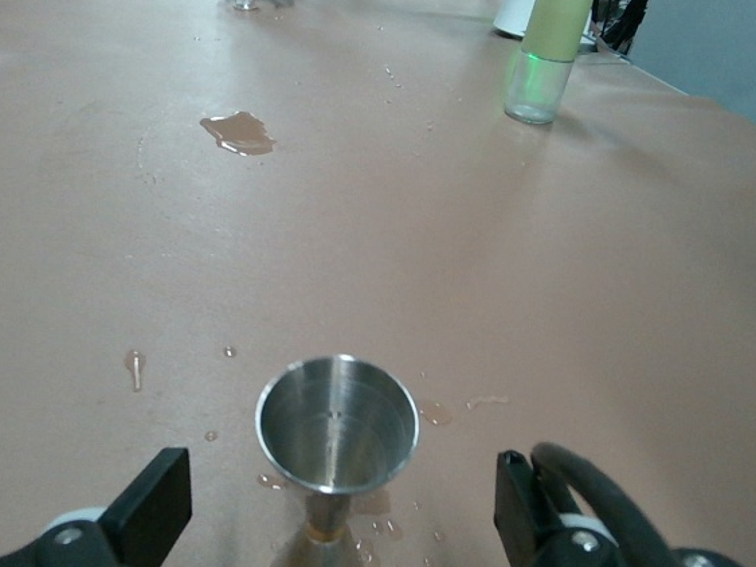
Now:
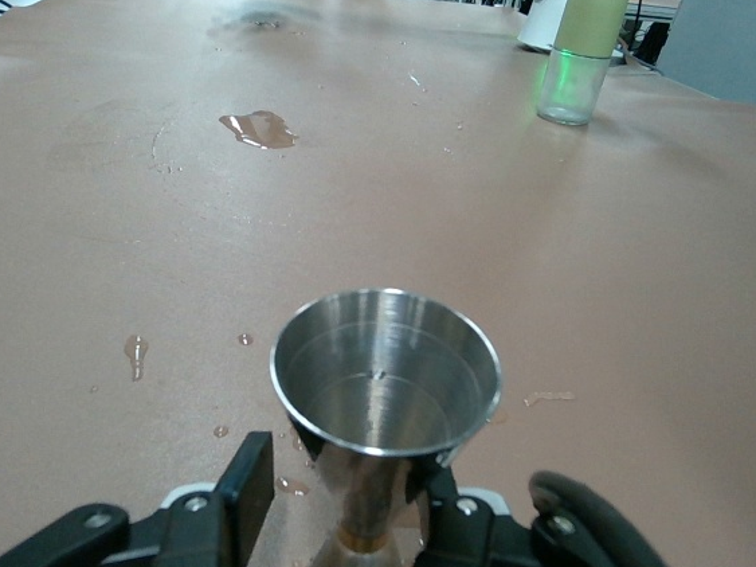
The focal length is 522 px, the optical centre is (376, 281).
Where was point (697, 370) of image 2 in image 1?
[618, 373]
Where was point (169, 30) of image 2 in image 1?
[147, 16]
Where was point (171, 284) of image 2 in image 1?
[162, 299]
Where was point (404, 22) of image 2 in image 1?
[382, 3]
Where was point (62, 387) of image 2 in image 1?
[73, 399]
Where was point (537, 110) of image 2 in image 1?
[505, 108]
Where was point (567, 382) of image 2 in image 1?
[506, 386]
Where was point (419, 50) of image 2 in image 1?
[396, 37]
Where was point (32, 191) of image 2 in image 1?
[28, 205]
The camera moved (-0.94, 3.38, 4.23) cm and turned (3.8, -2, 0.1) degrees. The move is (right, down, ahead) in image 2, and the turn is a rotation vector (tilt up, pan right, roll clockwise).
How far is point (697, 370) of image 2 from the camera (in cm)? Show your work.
Match in image 1: (618, 373)
Lens distortion: small
With the camera's turn undone = (618, 373) rotated by (-3.8, 2, -0.1) degrees = (644, 411)
Parallax in x = 644 − 697 = -53 px
Pixels from centre = 644 − 376 = 268 px
Depth = (focal length × move right − pixels from centre × move ahead) / parallax = (522 × (-0.94) − 268 × 4.23) / (-53) = (-490.68 − 1133.64) / (-53) = -1624.32 / (-53) = 30.6 cm
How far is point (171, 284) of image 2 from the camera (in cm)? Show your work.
Match in image 1: (162, 299)
Lens distortion: small
With the camera's turn undone = (162, 299) rotated by (-3.8, 2, -0.1) degrees = (182, 334)
Parallax in y = 334 − 284 = 50 px
Pixels from centre = 334 − 281 = 53 px
Depth = (focal length × move down − pixels from centre × move ahead) / parallax = (522 × 3.38 − 53 × 4.23) / 50 = (1764.36 − 224.19) / 50 = 1540.17 / 50 = 30.8 cm
